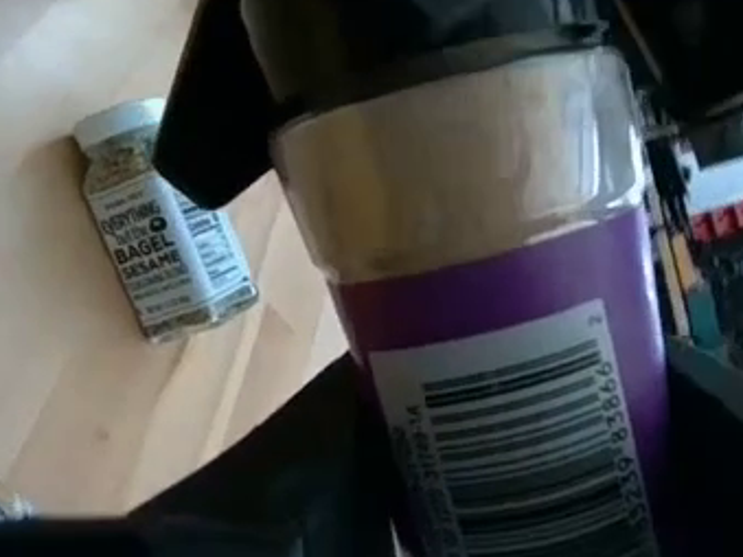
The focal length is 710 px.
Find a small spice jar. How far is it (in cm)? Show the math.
Position in the image: (172, 237)
Endpoints: (113, 108), (208, 325)
Apparent size = √((208 - 113)² + (325 - 108)²) = 237 px
Actual size ≈ 10.4 cm
Depth = focal length · actual size / apparent size = 710 · 10.4 / 237 = 31.2 cm
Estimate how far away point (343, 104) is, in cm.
7.3
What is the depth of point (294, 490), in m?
0.063
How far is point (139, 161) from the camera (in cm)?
31.1
